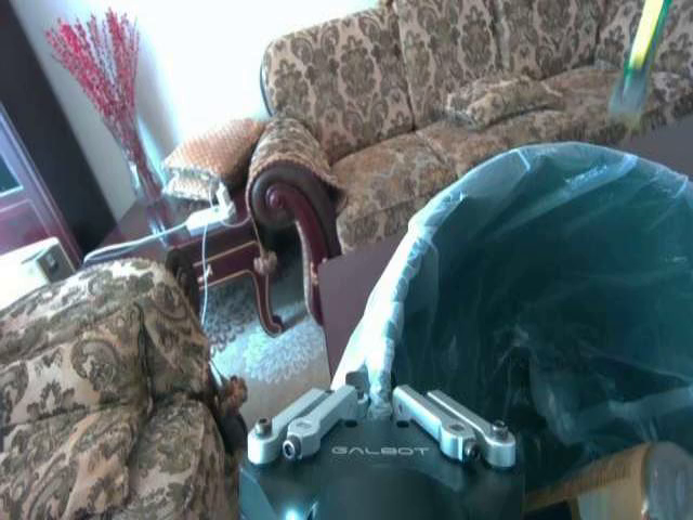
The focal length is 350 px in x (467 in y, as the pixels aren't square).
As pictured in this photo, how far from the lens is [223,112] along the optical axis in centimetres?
212.7

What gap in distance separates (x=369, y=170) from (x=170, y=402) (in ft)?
3.640

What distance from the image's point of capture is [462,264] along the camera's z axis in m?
0.249

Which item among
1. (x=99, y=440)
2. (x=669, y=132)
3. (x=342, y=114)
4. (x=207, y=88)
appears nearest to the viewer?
(x=99, y=440)

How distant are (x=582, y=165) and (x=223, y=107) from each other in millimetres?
2204

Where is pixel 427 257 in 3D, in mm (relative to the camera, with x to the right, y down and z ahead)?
(47, -2, 217)

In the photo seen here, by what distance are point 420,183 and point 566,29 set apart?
1.229 m

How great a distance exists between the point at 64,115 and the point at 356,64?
1.670m

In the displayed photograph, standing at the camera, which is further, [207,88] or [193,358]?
[207,88]

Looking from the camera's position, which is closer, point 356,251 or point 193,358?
point 193,358

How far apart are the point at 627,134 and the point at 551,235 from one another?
1648mm

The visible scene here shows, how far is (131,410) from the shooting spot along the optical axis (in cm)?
84.8

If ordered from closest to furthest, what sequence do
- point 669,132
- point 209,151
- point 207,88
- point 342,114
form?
point 669,132 → point 209,151 → point 342,114 → point 207,88

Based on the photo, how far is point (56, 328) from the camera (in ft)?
2.951

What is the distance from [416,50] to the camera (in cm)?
189.3

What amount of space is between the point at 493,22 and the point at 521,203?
203.0 cm

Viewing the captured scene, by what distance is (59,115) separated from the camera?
1933 millimetres

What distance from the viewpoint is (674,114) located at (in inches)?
58.72

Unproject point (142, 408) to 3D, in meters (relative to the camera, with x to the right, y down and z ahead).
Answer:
(-0.522, 0.277, 0.872)

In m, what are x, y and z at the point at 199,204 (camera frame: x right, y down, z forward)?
(-0.757, -0.215, 1.753)

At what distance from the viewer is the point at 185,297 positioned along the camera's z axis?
1019 mm

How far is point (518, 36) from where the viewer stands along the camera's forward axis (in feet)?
6.290

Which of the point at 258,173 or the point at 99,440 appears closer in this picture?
the point at 99,440
